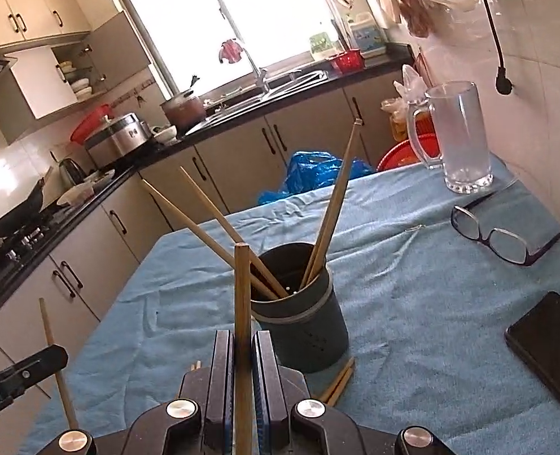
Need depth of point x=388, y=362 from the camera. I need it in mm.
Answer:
287 mm
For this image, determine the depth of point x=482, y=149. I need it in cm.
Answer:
43.3 cm
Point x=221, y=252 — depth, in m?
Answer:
0.304 m
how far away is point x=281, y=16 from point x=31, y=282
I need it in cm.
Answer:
185.9 cm
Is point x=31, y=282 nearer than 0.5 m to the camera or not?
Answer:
No
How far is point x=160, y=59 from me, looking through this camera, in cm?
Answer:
195.0 cm
